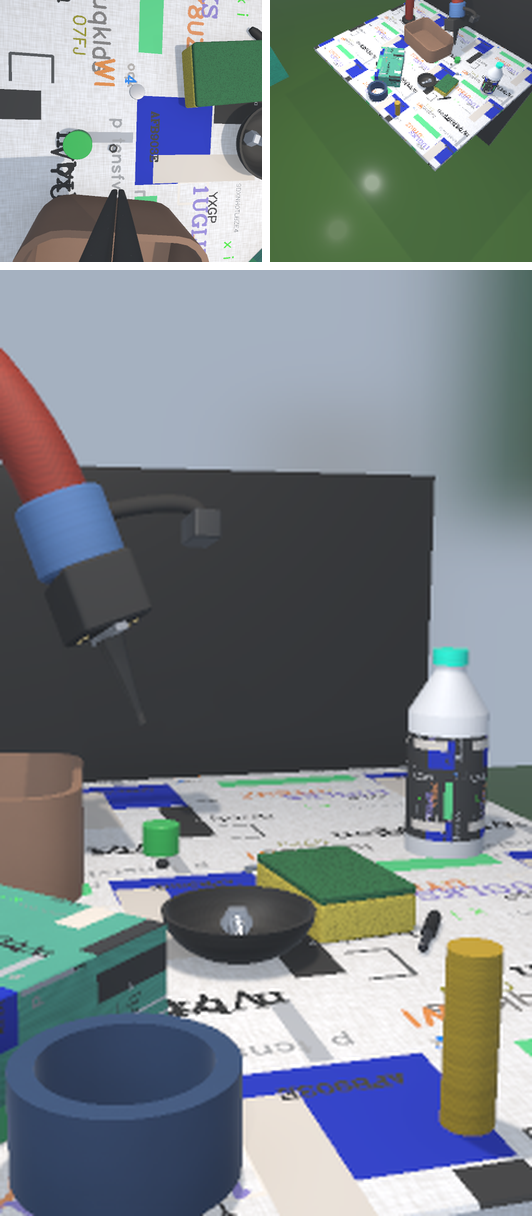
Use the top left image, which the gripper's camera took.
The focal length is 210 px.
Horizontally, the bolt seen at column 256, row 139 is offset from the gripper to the right.
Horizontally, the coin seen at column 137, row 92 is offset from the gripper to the right.
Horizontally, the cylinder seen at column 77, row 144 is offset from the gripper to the left.
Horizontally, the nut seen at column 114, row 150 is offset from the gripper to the left.
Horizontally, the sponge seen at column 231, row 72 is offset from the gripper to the right.
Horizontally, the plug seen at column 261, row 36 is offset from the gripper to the right.
